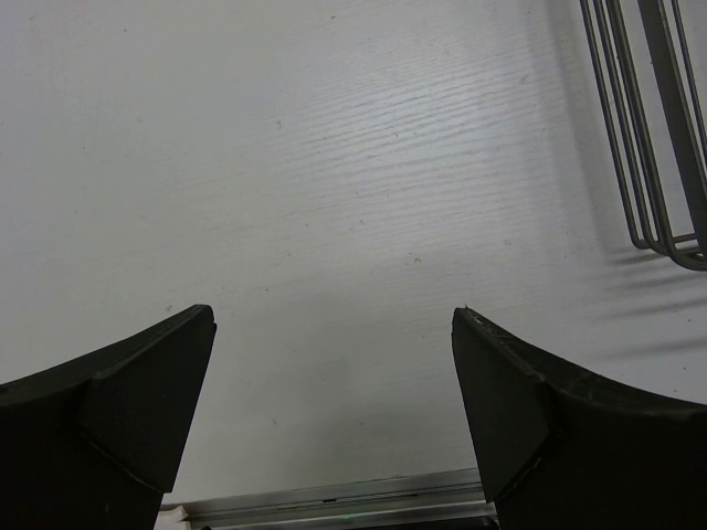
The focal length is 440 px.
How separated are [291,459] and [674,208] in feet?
0.907

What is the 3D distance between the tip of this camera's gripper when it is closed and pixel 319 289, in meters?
0.128

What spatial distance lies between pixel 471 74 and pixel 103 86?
0.808 feet

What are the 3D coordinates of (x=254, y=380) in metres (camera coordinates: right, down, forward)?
(-0.060, 0.073, 0.286)

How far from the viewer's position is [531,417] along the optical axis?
85 mm

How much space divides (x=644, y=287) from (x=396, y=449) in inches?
6.92

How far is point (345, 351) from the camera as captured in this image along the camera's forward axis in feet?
0.903

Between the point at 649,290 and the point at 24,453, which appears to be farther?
the point at 649,290

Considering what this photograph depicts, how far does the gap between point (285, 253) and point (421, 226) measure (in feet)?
0.287

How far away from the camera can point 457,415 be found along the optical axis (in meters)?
0.265

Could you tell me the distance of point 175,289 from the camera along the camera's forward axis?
293mm

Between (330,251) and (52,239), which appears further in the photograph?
(52,239)

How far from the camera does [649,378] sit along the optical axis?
247 millimetres

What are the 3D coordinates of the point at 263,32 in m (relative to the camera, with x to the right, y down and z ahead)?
(-0.053, -0.152, 0.277)

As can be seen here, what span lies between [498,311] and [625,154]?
114mm

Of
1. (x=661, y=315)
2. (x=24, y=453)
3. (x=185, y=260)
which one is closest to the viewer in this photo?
(x=24, y=453)

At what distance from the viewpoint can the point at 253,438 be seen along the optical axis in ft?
0.943

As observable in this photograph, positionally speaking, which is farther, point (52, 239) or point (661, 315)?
point (52, 239)

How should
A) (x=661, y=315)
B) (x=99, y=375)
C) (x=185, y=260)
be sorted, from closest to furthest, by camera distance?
1. (x=99, y=375)
2. (x=661, y=315)
3. (x=185, y=260)

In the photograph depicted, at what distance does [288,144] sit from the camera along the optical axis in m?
0.277

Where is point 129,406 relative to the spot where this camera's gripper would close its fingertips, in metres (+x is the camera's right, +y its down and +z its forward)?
(-0.042, 0.013, -0.055)

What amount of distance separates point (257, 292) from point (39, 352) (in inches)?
6.88

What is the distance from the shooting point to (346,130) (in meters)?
0.270

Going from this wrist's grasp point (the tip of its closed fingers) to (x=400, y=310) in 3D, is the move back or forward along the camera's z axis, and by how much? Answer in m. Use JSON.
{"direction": "forward", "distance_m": 0.119}

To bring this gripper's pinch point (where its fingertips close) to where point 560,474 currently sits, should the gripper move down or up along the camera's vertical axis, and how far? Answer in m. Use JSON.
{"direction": "down", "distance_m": 0.019}

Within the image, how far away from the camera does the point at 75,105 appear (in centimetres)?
30.1

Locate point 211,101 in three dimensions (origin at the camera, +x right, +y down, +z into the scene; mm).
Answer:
(-88, -111, 284)
